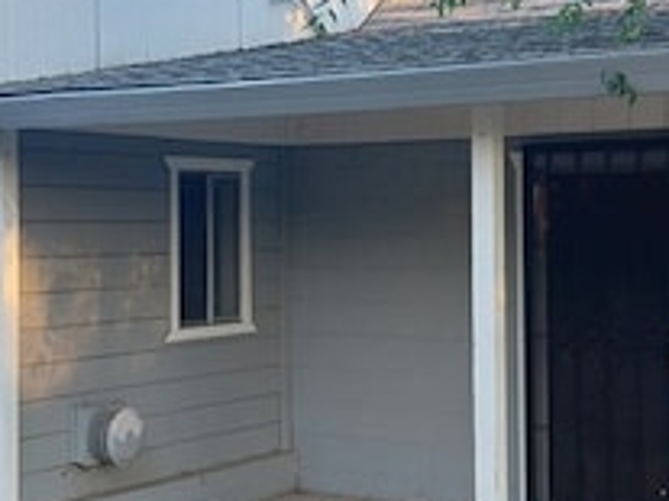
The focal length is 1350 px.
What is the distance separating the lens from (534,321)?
788cm

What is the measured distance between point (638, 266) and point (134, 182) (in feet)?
9.29

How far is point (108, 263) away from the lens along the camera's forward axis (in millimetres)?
7332

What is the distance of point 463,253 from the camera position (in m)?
8.12

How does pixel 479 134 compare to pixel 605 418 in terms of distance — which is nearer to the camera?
pixel 479 134

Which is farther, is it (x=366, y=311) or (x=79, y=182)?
(x=366, y=311)

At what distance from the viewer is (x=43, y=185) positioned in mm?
6947

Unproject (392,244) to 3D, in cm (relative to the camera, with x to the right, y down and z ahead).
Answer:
(36, -4, 838)

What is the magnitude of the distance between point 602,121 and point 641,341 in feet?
4.65

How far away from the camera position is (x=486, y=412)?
204 inches

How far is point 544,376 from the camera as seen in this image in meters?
7.86

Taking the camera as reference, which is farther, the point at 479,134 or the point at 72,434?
the point at 72,434

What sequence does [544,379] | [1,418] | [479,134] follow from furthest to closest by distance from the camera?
1. [544,379]
2. [1,418]
3. [479,134]

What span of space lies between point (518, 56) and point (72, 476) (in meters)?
3.51

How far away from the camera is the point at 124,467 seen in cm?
741

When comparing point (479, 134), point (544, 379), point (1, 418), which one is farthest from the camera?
point (544, 379)

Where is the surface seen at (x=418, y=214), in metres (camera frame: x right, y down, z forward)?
(0.52, -0.22, 8.29)

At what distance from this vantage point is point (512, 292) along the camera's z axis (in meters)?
7.87

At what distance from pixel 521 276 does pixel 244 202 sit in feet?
5.86

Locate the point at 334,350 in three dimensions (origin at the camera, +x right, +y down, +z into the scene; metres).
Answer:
(0.00, 0.63, 8.59)

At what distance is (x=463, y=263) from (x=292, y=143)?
132 cm

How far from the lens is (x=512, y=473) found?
7.92 meters

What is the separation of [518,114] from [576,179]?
131cm
